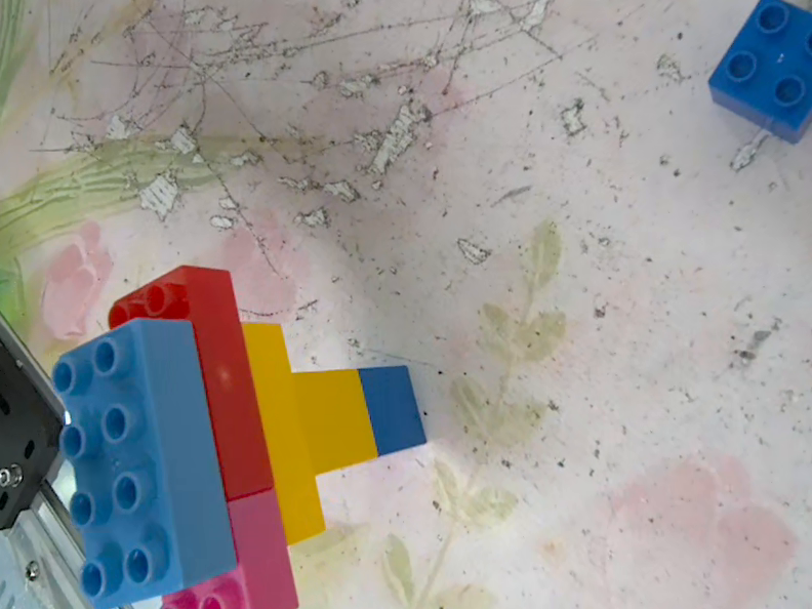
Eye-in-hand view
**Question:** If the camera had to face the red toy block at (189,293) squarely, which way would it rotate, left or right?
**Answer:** Left.

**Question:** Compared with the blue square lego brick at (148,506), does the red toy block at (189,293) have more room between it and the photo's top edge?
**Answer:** No.

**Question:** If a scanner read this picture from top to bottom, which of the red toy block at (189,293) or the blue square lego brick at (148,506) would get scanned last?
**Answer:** The blue square lego brick.

